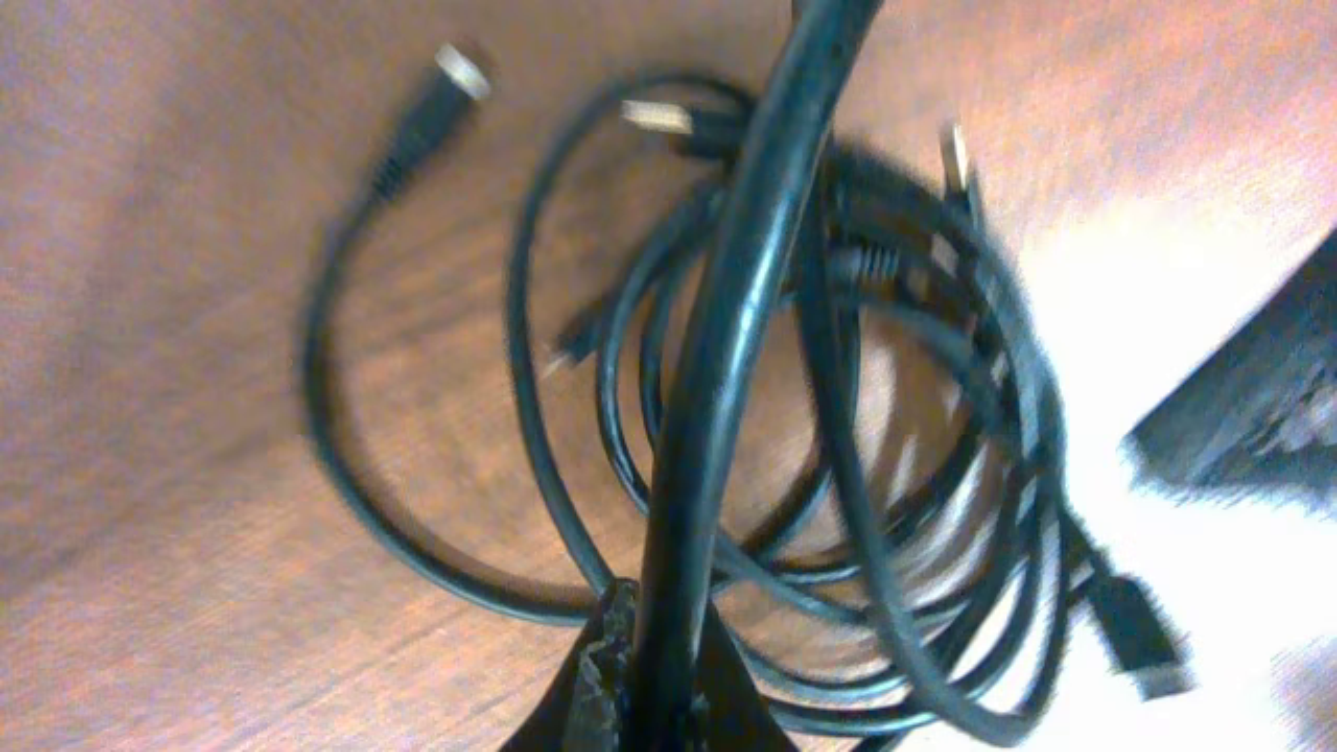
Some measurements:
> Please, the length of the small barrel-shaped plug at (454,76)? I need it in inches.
approx. 1.7 in
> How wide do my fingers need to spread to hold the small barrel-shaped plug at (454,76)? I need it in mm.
approx. 15 mm
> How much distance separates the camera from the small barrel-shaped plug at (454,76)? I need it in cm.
approx. 19.3 cm
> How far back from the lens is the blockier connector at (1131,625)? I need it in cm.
approx. 19.2 cm
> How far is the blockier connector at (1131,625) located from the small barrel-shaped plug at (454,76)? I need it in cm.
approx. 25.0 cm
